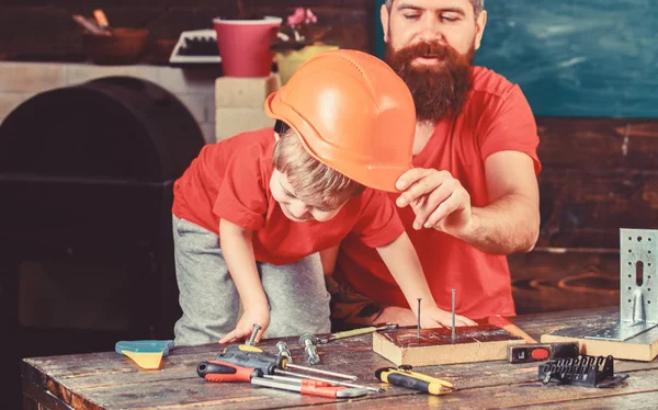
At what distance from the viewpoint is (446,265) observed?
315 centimetres

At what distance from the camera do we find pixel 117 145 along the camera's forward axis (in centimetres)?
387

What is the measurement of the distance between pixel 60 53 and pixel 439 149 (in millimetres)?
2140

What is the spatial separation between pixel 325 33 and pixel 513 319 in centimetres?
211

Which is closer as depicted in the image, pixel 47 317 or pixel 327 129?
pixel 327 129

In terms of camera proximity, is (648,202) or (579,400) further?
(648,202)

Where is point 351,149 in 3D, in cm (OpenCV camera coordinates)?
(4, -11, 216)

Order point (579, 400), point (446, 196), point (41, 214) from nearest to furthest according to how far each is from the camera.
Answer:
point (579, 400)
point (446, 196)
point (41, 214)

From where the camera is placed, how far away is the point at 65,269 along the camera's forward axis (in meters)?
4.29

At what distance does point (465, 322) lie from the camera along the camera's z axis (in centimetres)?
240

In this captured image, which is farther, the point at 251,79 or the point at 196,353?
the point at 251,79

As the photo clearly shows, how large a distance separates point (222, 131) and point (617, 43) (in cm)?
154

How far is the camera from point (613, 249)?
437 cm

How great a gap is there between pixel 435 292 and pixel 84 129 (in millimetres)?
1457

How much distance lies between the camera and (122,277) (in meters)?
4.46

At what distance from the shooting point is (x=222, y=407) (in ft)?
6.04

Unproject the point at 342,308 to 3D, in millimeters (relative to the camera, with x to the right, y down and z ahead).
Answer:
(40, 300, 3248)

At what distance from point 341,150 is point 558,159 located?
91.8 inches

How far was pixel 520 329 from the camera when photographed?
240 centimetres

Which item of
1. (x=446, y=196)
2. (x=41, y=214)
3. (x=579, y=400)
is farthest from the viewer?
(x=41, y=214)

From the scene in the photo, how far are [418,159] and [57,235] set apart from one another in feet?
4.96

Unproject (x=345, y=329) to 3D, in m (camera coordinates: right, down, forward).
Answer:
(0.05, 0.36, 3.27)

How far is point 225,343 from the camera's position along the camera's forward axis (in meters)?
2.30
